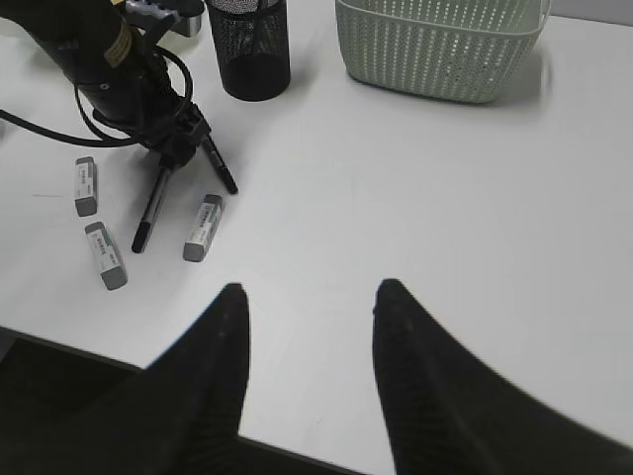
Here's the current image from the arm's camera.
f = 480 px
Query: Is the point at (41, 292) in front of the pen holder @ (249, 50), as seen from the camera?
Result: yes
